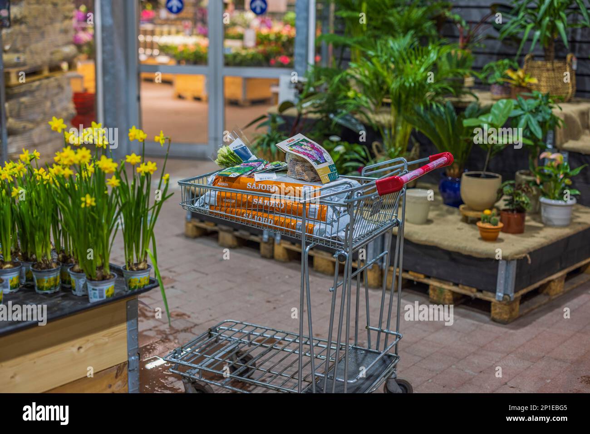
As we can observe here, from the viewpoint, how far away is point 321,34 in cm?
754

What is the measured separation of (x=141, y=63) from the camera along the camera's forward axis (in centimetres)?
819

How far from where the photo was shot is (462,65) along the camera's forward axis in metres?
6.29

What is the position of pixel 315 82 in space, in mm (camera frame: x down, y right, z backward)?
(-1141, 171, -6234)

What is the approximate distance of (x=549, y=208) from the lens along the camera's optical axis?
4836mm

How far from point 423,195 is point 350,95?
1.27 meters

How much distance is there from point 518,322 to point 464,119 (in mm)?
1562

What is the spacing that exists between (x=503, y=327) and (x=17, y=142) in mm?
4832

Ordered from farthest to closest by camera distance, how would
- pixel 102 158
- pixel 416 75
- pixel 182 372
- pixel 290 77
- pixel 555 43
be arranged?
1. pixel 290 77
2. pixel 555 43
3. pixel 416 75
4. pixel 182 372
5. pixel 102 158

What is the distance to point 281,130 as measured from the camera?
6.54 m

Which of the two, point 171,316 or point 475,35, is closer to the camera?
point 171,316

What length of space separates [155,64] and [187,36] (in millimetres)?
489

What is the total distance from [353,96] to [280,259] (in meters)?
1.45

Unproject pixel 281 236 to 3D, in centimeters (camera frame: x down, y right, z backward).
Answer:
(14, -10, -521)

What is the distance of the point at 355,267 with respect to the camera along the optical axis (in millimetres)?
5164

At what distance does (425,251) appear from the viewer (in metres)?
4.59

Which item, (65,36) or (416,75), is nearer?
(416,75)

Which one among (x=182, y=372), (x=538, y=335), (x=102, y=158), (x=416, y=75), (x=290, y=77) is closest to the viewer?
(x=102, y=158)

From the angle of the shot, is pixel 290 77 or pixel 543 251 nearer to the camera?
pixel 543 251

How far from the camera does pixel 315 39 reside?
7.40 metres

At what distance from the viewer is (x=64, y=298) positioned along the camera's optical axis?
2.80m

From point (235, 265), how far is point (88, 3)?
4016 millimetres

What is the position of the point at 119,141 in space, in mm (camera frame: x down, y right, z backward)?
(-841, -1963, -8195)
